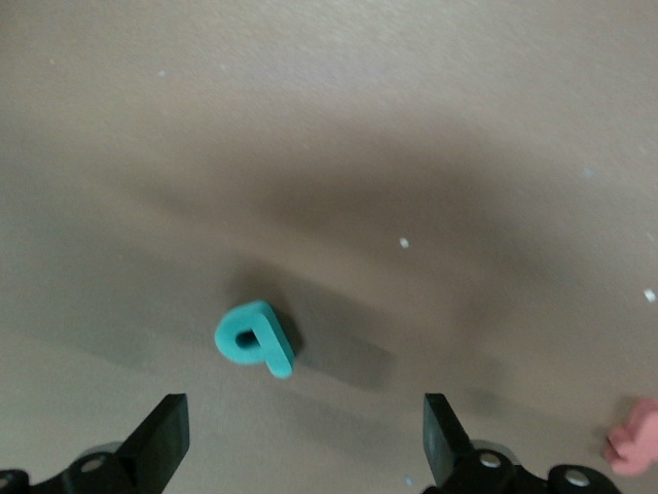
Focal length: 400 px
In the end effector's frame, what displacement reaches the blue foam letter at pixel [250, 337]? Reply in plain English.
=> The TCP reaches the blue foam letter at pixel [250, 337] after a tool-frame translation of 23 mm to the left, 28 mm up and 0 mm back.
